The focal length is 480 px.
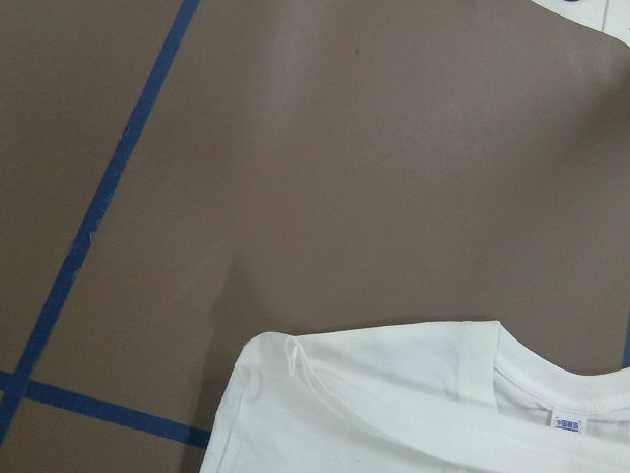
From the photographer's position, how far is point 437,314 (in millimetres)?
338

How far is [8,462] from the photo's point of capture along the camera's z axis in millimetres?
260

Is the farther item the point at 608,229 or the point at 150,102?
the point at 608,229

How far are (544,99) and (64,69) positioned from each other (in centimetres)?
35.7

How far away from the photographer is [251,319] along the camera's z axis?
306mm

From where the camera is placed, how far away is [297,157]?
0.331m

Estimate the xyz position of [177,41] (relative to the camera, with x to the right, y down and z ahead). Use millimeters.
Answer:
(-93, -132, 324)

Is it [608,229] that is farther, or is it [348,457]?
[608,229]

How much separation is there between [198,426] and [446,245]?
206 millimetres

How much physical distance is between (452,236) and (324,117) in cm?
12.6

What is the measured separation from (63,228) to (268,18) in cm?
20.0

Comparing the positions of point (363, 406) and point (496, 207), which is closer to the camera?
point (363, 406)

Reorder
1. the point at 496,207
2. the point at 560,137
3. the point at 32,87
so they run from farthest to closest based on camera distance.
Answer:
the point at 560,137 → the point at 496,207 → the point at 32,87

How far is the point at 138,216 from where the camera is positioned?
0.980 feet

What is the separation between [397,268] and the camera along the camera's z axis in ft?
1.103

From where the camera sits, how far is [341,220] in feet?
1.088

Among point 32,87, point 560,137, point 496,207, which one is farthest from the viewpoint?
point 560,137

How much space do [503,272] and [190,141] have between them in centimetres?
24.1

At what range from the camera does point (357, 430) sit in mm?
310

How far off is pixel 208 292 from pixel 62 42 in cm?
18.5

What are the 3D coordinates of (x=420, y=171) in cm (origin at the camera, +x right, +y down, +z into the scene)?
(7.7, -4.8, 35.3)

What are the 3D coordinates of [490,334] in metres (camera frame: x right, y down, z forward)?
(0.125, 0.070, 0.344)

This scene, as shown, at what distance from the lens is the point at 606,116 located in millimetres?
406
